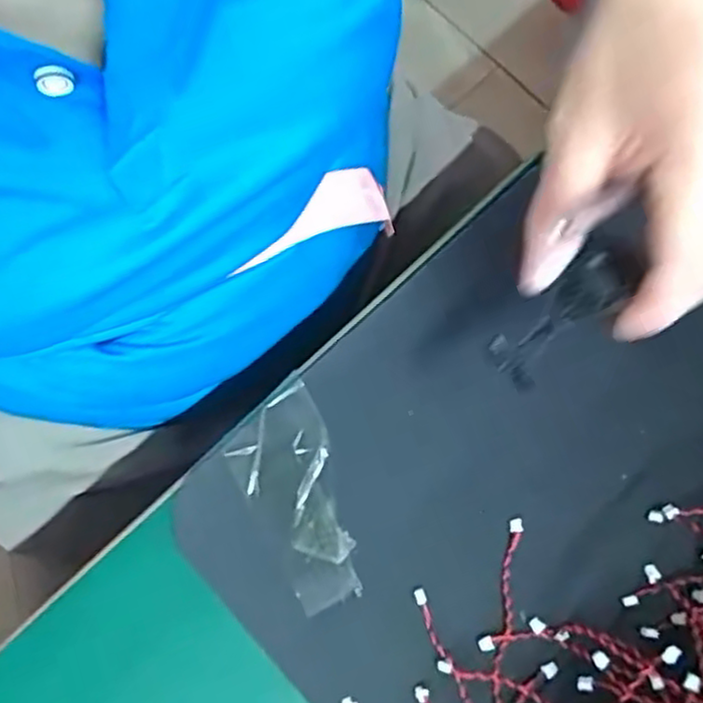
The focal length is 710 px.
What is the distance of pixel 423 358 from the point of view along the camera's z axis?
0.320 m

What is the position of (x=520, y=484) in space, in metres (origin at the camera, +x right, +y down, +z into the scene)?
(0.072, 0.057, 0.303)

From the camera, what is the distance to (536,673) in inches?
11.22

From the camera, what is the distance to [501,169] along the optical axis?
509mm

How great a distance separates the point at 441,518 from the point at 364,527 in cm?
3.3

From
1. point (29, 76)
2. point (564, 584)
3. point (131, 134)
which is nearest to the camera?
point (29, 76)

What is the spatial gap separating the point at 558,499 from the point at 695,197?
0.459 feet

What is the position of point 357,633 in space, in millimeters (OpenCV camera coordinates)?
(2, 115, 290)

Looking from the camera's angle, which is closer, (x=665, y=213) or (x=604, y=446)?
(x=665, y=213)

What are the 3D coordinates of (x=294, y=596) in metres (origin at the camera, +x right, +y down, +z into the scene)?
(-0.024, 0.101, 0.294)

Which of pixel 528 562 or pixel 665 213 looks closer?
pixel 665 213

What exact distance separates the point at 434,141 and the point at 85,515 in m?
0.334

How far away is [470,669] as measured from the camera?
0.925 ft

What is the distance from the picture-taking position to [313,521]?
30.1 cm

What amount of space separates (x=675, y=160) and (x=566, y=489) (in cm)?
14.6

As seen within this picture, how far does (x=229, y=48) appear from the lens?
9.69 inches

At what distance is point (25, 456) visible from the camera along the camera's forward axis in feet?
1.472

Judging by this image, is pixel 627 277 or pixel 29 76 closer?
pixel 29 76

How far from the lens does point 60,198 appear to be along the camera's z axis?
236 mm

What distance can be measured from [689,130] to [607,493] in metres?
0.156

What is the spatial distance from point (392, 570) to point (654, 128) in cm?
19.2

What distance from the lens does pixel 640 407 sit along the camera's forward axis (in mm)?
314

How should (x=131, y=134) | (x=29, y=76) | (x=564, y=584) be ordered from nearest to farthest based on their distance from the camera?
(x=29, y=76) < (x=131, y=134) < (x=564, y=584)
